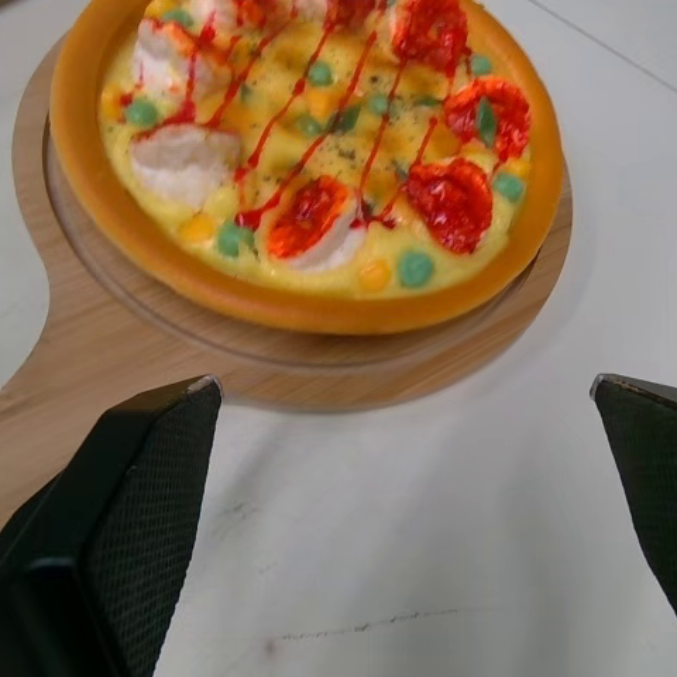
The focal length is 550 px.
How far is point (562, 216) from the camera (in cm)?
20.2
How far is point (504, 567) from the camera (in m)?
0.156
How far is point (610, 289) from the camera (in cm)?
20.4
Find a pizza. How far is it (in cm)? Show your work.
Location: (336, 148)
Endpoints: (105, 150), (547, 150)
Apparent size = 547 - 105 = 442 px
True size ≈ 13.7 cm
Depth = focal length * true size / apparent size = 550 * 13.7 / 442 = 17.0 cm
